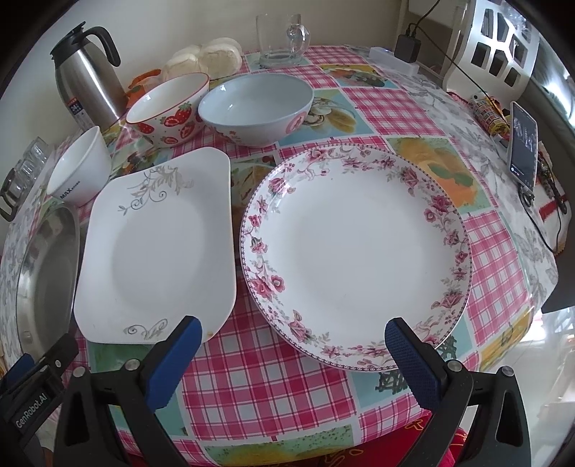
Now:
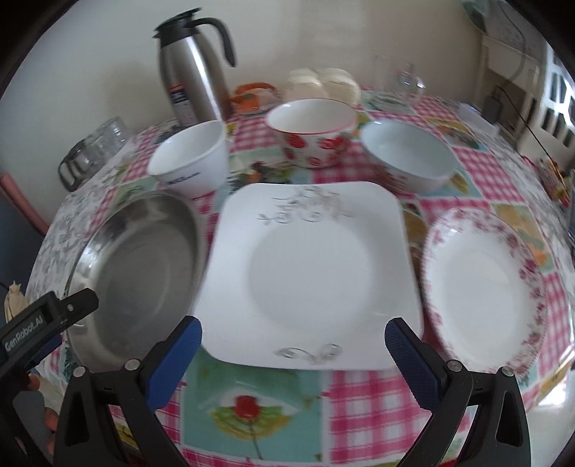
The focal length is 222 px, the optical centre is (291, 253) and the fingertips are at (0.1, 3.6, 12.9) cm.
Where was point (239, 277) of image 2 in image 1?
[106, 269]
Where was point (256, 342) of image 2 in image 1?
[113, 323]
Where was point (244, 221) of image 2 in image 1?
[108, 216]
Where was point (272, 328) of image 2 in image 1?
[126, 309]
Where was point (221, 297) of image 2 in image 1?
[93, 288]
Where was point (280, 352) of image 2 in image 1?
[127, 330]
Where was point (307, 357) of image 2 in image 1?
[143, 332]
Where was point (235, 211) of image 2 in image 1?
[100, 208]
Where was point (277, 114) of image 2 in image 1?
[135, 106]
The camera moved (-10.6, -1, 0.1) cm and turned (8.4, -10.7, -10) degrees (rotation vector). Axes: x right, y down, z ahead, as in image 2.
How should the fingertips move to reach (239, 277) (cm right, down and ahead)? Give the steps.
Match in image 1: (106, 269)
Lens distortion: too large to triangulate
Depth by eye ~ 18.9 cm
Right of the camera = (x - centre x) * depth / focal length = (239 - 291) * 18.9 / 222 = -4.4 cm
Down from the camera = (y - centre y) * depth / focal length = (277 - 253) * 18.9 / 222 = 2.0 cm
From the fingertips = (right, down, depth) - fingertips = (-4.4, 2.0, 18.9) - (0.1, 3.6, 12.9) = (-4.5, -1.6, 6.0) cm
If I closed now, would that point be between the fingertips? no
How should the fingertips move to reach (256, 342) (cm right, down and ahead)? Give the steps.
Match in image 1: (113, 323)
Lens distortion: too large to triangulate
Depth by eye ~ 15.1 cm
Right of the camera ~ -2.5 cm
Down from the camera ~ 6.5 cm
From the fingertips = (right, down, depth) - fingertips = (-2.5, 6.5, 15.1) - (0.1, 3.6, 12.9) = (-2.6, 2.9, 2.2) cm
If I closed now, would that point be between the fingertips? no
